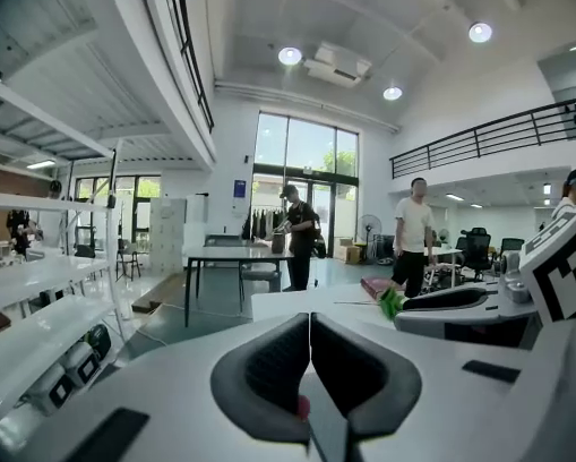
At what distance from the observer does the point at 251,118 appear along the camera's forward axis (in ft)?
14.99

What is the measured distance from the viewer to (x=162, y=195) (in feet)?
13.42

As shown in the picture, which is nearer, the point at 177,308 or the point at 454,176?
the point at 177,308

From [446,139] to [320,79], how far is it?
14.479 feet

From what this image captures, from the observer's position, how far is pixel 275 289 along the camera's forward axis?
2577 mm

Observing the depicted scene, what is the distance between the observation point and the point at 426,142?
4.09m

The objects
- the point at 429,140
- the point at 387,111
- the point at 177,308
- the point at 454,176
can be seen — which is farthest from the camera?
the point at 387,111

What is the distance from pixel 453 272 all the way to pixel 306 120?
5.92 metres

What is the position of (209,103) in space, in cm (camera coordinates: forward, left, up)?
(394.2, 225.3, 348.8)

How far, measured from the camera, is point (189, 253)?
5.881 ft

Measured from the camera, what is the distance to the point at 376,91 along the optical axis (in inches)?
180.21

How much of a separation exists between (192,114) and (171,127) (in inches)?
16.36

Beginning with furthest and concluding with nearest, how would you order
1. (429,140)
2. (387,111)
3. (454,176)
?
(387,111) > (429,140) > (454,176)

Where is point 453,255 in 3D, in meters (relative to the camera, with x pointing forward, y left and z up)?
(2.200, -2.863, -0.456)

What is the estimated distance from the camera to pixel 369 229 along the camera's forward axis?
487.4cm

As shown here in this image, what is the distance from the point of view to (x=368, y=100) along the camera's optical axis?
4.98 m

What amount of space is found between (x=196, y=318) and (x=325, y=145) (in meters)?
5.85

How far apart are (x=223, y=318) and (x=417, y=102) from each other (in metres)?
7.93

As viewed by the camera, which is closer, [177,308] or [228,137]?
[177,308]

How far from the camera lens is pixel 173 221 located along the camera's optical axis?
390.7 cm

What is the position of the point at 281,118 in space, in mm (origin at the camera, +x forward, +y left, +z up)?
(5019, 293, 3680)

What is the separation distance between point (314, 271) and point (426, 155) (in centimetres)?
504.2

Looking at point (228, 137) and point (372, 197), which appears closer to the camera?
point (228, 137)
